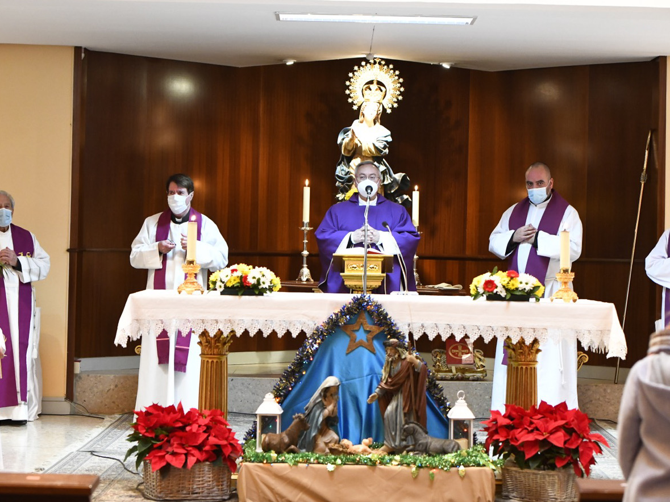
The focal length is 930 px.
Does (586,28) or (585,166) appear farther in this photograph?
(585,166)

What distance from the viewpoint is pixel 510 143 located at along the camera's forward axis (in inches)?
361

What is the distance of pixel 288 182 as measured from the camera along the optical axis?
9339 mm

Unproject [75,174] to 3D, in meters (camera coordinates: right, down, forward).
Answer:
(-2.32, -0.68, 8.37)

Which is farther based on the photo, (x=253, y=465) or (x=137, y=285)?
(x=137, y=285)

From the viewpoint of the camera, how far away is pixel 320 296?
5661 millimetres

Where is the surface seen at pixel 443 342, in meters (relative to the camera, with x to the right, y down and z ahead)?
(1.02, 0.86, 8.73)

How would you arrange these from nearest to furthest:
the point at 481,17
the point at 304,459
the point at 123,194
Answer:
the point at 304,459 → the point at 481,17 → the point at 123,194

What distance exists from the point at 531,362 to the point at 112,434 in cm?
347

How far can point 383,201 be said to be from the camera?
306 inches

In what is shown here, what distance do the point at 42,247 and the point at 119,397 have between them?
151 centimetres

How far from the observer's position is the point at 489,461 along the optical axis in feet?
17.1

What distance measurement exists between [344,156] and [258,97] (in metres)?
1.19

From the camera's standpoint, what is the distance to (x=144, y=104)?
8901mm

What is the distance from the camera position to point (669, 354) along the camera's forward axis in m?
2.65

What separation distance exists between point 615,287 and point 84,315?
4.93 meters

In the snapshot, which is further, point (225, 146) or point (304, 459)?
point (225, 146)

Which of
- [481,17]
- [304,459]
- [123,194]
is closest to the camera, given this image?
[304,459]

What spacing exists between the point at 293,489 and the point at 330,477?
216 millimetres

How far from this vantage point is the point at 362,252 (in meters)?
5.92

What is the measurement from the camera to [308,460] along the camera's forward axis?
518cm

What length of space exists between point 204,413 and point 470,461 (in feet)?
5.15

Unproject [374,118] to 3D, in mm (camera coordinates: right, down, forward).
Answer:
(365, -1230, 8693)
